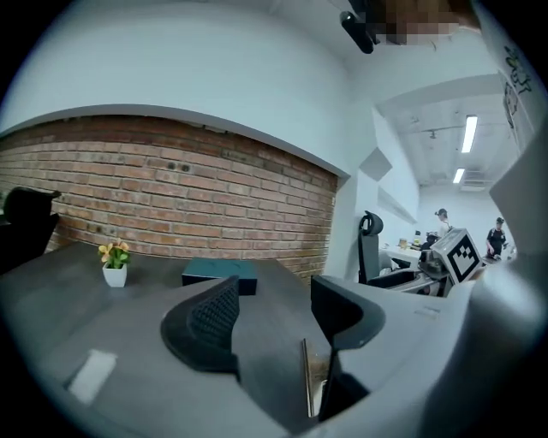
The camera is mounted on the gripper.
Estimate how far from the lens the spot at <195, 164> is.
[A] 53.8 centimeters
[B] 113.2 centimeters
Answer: [A]
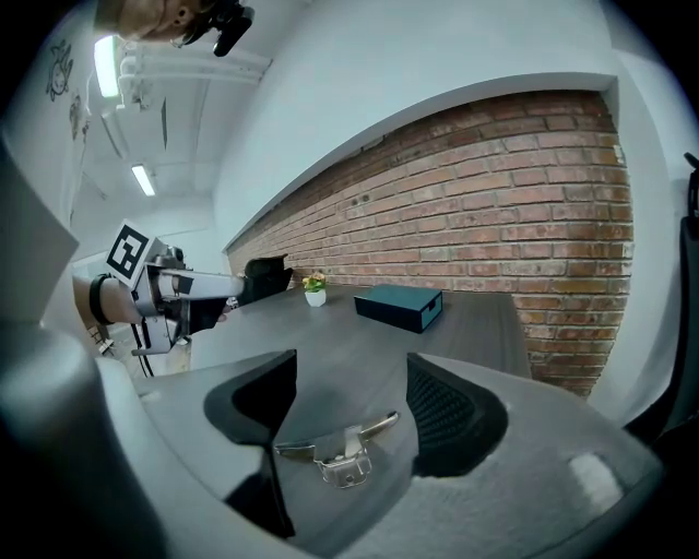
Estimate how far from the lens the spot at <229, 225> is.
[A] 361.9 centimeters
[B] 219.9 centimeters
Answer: [B]
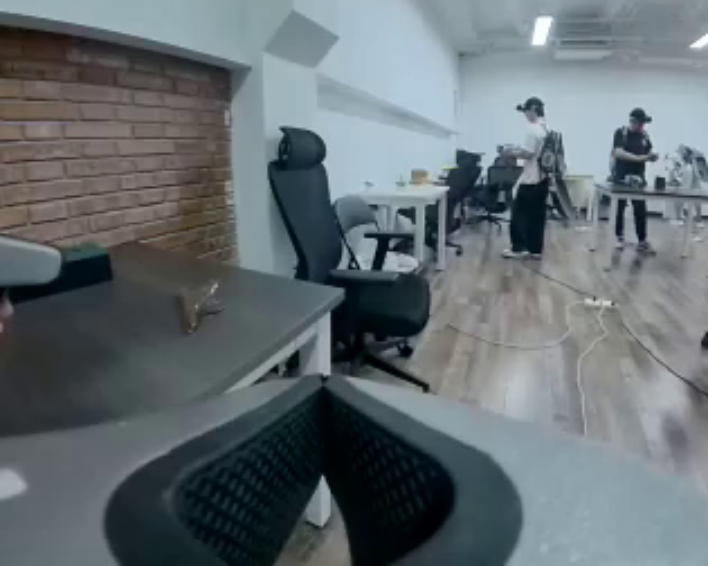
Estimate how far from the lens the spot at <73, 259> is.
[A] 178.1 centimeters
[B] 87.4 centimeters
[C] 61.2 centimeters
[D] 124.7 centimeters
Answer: [C]
